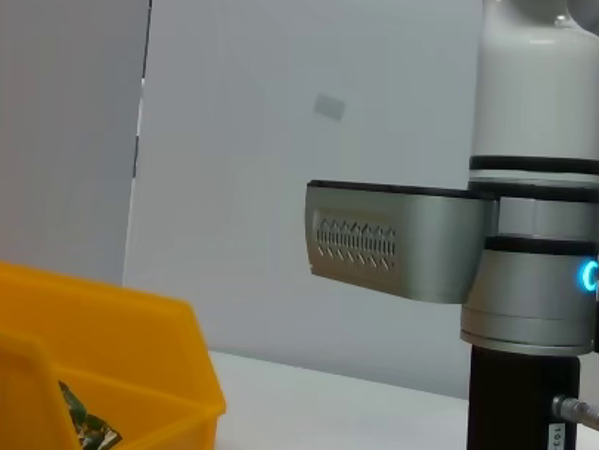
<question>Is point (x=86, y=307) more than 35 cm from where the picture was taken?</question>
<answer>Yes</answer>
